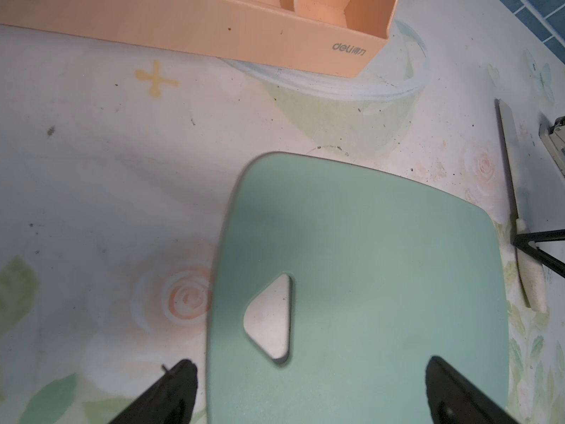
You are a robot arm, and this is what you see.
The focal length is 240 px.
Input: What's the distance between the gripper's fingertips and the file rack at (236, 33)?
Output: 17.7 centimeters
